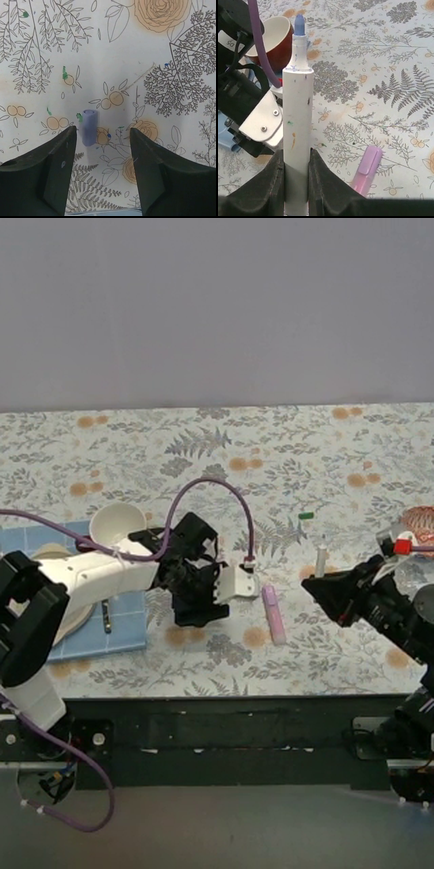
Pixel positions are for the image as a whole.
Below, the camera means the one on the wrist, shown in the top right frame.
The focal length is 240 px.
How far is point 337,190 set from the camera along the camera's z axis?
0.084 m

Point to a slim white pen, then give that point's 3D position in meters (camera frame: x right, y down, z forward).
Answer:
(296, 103), at (-0.012, -0.002, 0.101)

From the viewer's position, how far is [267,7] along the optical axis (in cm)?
73.2

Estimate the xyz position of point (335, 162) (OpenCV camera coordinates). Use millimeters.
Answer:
(15, 83, 370)

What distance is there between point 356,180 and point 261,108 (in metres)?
0.172

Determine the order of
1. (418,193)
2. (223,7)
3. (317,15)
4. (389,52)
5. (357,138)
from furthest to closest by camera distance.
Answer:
1. (317,15)
2. (389,52)
3. (357,138)
4. (418,193)
5. (223,7)

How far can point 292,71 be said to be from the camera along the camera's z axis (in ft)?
0.315

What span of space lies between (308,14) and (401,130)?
0.403 metres

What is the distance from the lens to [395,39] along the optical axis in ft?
1.549

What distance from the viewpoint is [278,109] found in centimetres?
23.8

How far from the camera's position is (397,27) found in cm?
48.7

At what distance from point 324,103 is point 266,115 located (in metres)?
0.215

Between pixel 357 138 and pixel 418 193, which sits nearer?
pixel 418 193

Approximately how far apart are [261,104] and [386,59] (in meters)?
0.284

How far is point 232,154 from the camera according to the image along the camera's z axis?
45.1cm

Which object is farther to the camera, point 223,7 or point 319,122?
point 319,122

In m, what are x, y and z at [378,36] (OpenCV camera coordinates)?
(0.099, -0.138, 0.493)

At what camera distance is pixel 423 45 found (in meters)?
0.441
